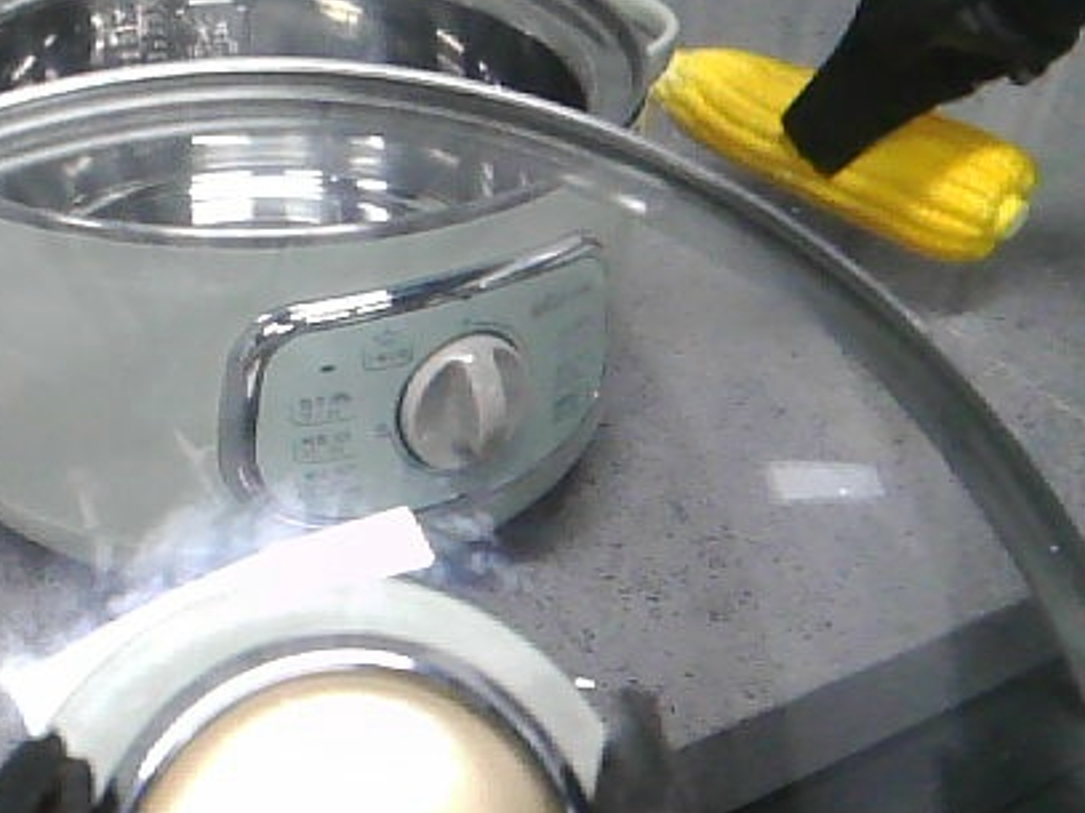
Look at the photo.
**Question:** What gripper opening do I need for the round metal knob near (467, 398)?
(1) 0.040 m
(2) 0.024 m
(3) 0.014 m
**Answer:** 1

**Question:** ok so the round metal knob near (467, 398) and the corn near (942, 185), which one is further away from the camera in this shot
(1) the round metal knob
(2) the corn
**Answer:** 2

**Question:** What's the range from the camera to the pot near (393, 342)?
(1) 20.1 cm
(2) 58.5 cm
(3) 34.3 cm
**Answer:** 3

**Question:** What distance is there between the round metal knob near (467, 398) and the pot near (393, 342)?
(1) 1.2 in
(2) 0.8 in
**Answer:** 1

